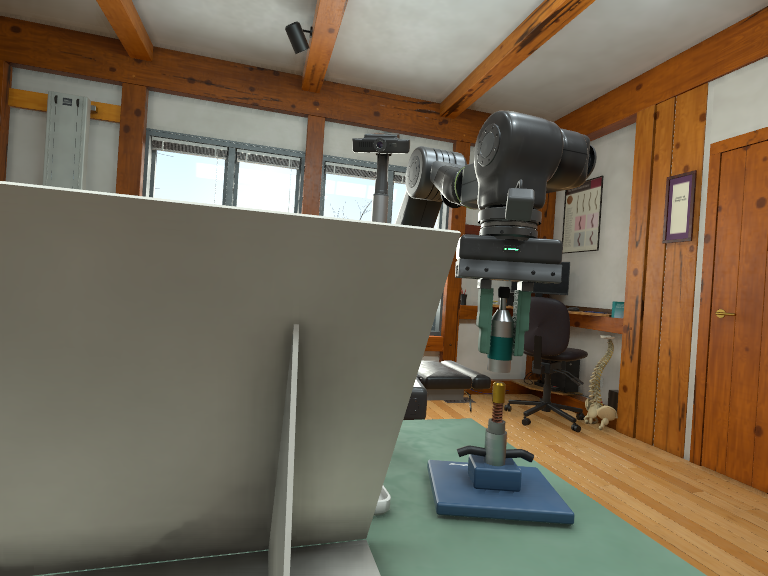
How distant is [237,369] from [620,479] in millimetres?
2843

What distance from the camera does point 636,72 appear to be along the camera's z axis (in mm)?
3305

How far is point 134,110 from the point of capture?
3.349 meters

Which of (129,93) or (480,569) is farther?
(129,93)

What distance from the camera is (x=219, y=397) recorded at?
0.257m

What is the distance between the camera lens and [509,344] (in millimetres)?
471

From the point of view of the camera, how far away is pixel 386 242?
0.226m

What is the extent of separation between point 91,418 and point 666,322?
11.597 feet

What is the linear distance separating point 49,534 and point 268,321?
229 millimetres

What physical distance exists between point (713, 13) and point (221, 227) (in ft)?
11.809

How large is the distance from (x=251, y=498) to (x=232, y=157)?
3770 mm

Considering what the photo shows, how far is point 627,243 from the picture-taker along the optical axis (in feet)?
11.605

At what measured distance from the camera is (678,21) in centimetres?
268.1

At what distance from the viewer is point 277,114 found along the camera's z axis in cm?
373.6

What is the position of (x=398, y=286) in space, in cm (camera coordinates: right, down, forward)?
(0.8, -0.1, 24.2)

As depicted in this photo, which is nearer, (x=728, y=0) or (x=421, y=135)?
(x=728, y=0)

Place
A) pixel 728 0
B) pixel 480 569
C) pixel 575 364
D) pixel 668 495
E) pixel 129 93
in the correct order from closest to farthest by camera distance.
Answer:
1. pixel 480 569
2. pixel 668 495
3. pixel 728 0
4. pixel 129 93
5. pixel 575 364

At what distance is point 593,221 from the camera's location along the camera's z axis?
3.917 metres

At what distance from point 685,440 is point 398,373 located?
340.3 centimetres

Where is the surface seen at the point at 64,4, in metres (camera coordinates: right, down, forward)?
(-2.223, -1.972, 2.911)

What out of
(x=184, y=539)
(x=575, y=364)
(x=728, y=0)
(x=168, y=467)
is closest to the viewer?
(x=168, y=467)

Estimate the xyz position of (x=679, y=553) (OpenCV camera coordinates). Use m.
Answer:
(1.234, 1.108, 1.747)

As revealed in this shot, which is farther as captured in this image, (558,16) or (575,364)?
(575,364)
